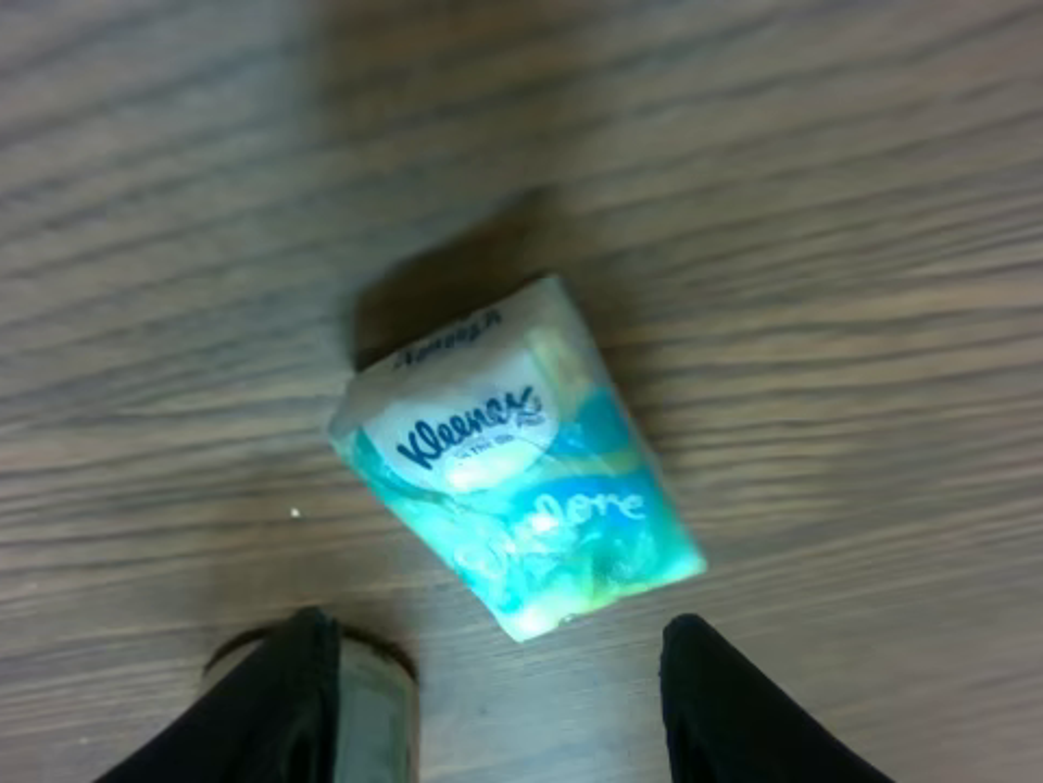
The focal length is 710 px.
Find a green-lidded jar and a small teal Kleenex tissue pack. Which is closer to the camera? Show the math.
Green-lidded jar: pixel (383, 707), depth ≈ 19.3 cm
Small teal Kleenex tissue pack: pixel (520, 462), depth ≈ 13.6 cm
Compare the depths: 13.6 < 19.3
Closer to the camera: small teal Kleenex tissue pack
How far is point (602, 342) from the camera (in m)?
0.159
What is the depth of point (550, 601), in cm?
15.6
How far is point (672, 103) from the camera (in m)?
0.132
